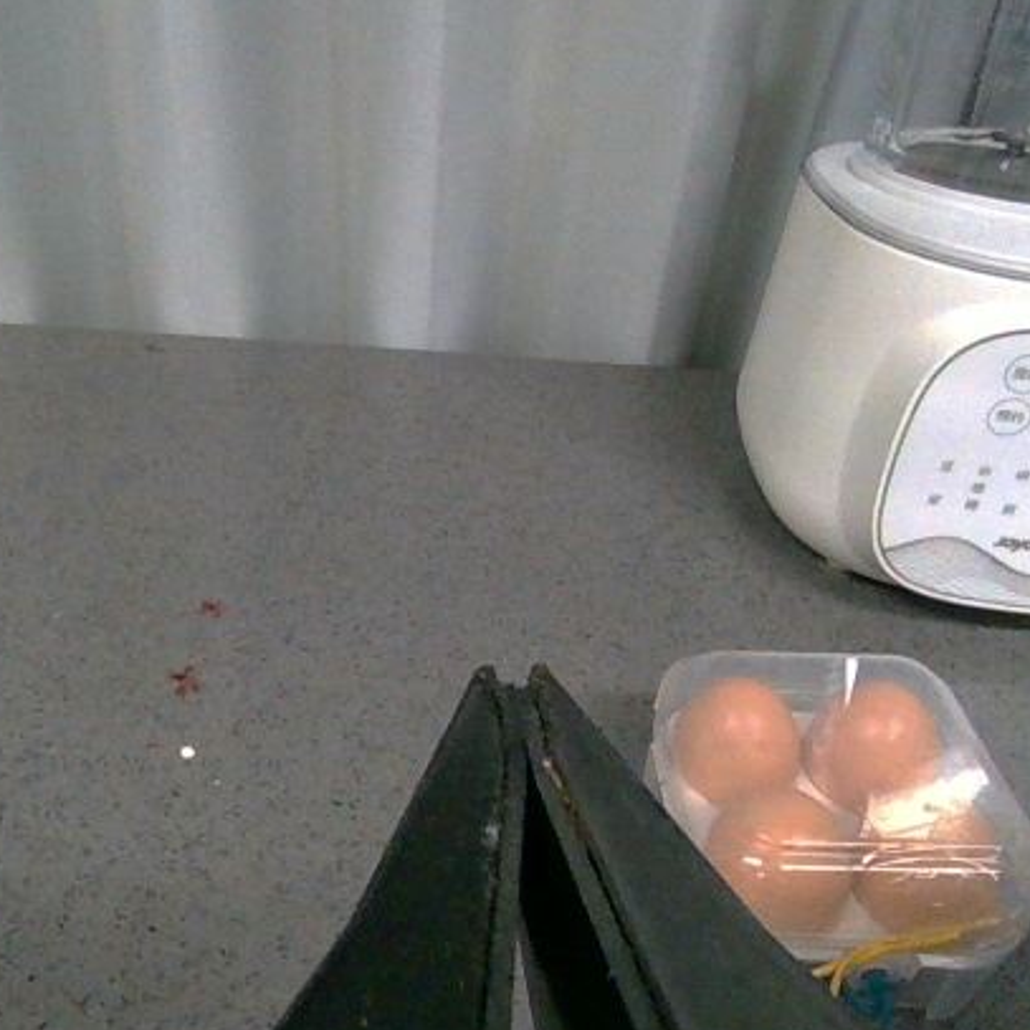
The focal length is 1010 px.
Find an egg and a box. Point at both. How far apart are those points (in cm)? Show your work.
Egg: at (737, 740), depth ≈ 32.4 cm
Box: at (859, 818), depth ≈ 30.4 cm
Offset in the image plane ≈ 3.6 cm
Depth offset = 32.4 - 30.4 = 2.0 cm
Total distance = √(offset in the image plane² + depth offset²) = √(3.6² + 2.0²) = 4.1 cm
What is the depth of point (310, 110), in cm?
61.7
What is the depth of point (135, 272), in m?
0.678
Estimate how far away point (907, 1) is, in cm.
44.9
